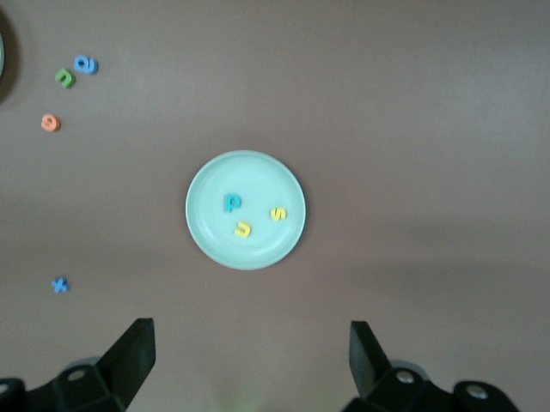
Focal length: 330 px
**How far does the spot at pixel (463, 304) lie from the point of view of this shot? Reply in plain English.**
Approximately 23.0 in.

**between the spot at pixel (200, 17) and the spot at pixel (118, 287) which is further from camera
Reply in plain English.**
The farther one is the spot at pixel (118, 287).

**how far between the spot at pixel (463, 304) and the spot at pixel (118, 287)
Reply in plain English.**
Approximately 24.8 in.

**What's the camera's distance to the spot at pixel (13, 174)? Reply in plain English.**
Its depth is about 23.1 in.

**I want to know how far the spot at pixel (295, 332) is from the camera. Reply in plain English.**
Estimated at 24.2 in.

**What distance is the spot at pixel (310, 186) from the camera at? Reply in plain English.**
22.0 in or so.

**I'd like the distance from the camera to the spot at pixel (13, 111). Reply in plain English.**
Around 22.2 in.

